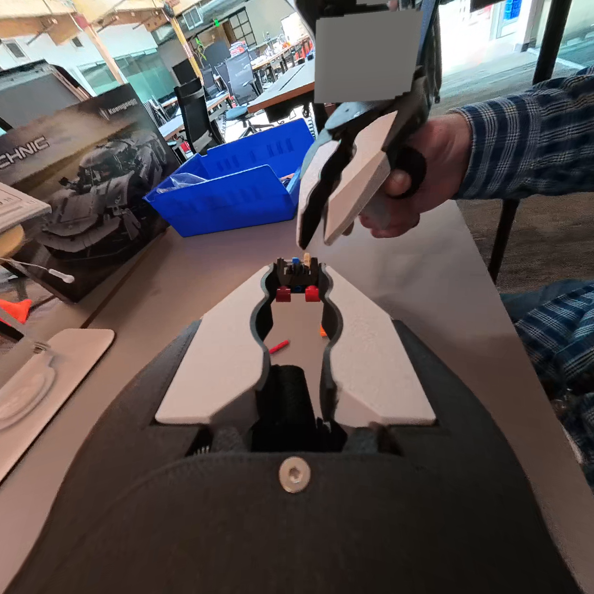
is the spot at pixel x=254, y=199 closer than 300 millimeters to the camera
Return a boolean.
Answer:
false
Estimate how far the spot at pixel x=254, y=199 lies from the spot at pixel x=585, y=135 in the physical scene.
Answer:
387 millimeters
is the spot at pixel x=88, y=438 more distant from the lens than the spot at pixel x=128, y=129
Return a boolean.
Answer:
false
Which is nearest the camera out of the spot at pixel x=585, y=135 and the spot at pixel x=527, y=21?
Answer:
the spot at pixel x=585, y=135
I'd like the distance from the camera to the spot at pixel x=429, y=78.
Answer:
2265 millimeters
